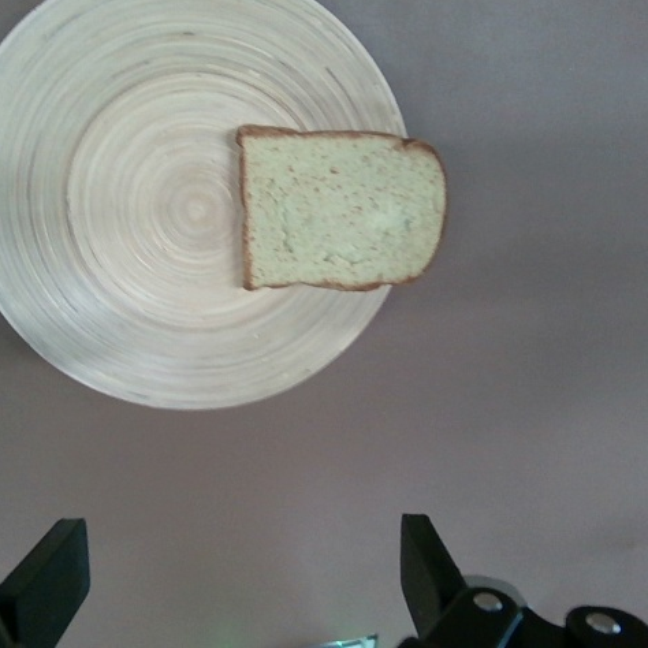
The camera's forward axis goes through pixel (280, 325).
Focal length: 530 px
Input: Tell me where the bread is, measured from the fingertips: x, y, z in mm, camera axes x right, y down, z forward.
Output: [55, -143, 207]
